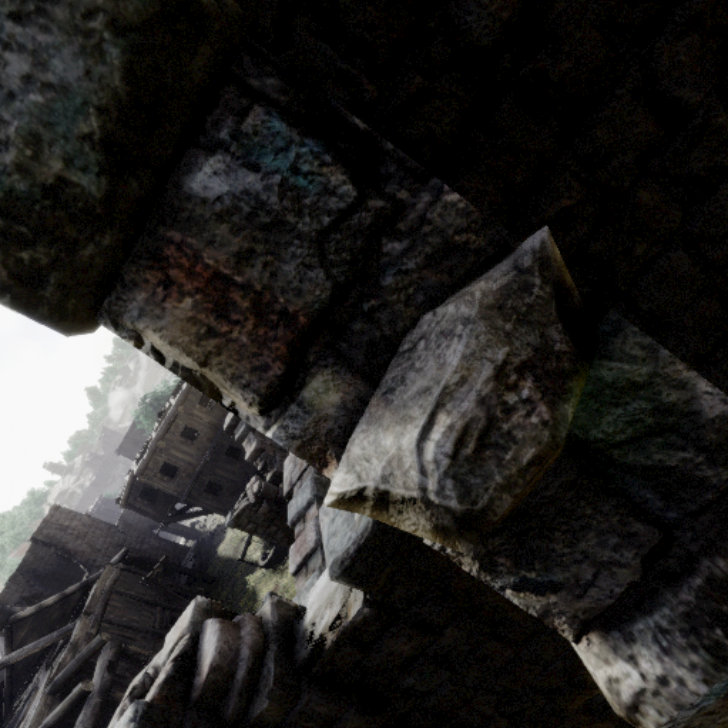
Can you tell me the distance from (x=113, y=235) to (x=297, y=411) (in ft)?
1.85

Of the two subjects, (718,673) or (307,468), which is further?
(307,468)

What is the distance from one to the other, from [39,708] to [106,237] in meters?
20.7

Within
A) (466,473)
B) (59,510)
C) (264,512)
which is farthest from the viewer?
(59,510)

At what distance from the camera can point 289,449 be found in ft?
3.83

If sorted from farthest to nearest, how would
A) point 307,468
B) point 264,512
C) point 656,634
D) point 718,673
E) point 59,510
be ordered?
point 59,510, point 264,512, point 307,468, point 656,634, point 718,673

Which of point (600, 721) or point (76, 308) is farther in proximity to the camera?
point (600, 721)

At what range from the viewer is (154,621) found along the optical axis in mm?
21816

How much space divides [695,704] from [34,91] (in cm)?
193

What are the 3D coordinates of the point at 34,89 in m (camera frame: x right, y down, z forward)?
(-0.63, -0.53, 0.96)

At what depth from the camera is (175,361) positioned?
3.82ft

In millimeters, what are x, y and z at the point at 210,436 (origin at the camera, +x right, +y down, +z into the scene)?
(-9112, 4424, 27518)

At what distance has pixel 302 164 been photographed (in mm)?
1050

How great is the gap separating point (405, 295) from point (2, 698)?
33.7 metres

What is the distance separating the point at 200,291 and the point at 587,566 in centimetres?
119

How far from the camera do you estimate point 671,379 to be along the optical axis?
1.01 meters

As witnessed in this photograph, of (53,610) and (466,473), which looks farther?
(53,610)

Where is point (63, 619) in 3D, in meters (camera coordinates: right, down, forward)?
(-15.73, 13.46, 23.92)

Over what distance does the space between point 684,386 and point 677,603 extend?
21.4 inches

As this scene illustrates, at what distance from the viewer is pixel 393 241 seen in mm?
1049

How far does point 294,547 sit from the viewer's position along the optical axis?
7.34 metres

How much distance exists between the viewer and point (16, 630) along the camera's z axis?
23.4m

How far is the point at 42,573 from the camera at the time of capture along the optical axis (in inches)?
1352
